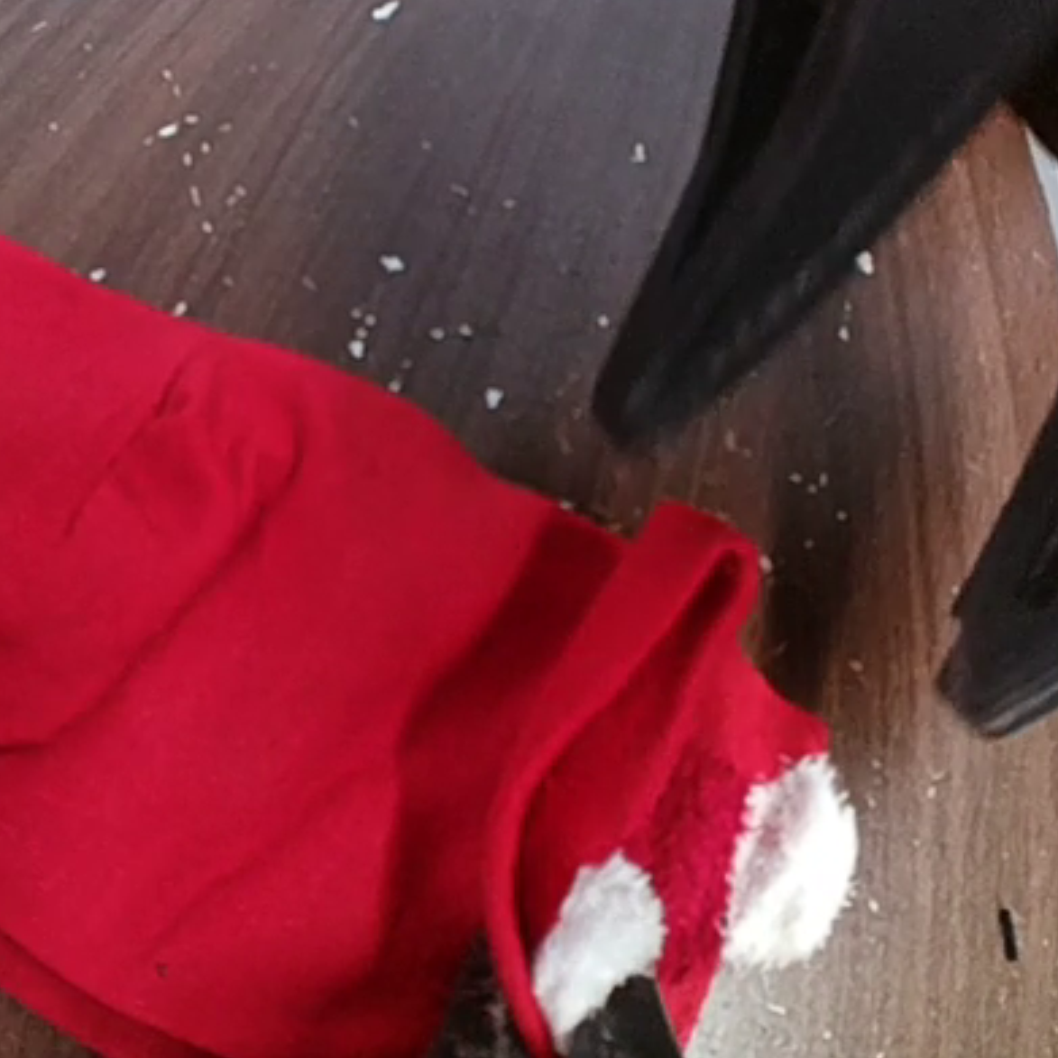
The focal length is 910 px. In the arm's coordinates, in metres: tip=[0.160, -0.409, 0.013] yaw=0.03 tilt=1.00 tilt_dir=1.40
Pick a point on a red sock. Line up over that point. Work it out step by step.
Red sock: pixel (125, 639)
Where the gripper would land: (553, 953)
Gap right in the image ≈ -0.050 m
Gap up in the image ≈ 0.031 m
Image right, in the arm's axes = (cos(yaw), sin(yaw)) = (cos(0.03), sin(0.03)) = (1.000, 0.030)
Image up, in the arm's axes = (-sin(yaw), cos(yaw)) = (-0.030, 1.000)
Move = gap right × image right + gap up × image up = -0.050 × (1.000, 0.030) + 0.031 × (-0.030, 1.000) = (-0.051, 0.029) m
Target = tip + move = (0.160, -0.409) + (-0.051, 0.029) = (0.109, -0.380) m
Distance to move = √((-0.051)² + 0.029²) = 0.059 m
Lined up to begin with (within 0.02 m)? 0.059 ≥ 0.02, so no
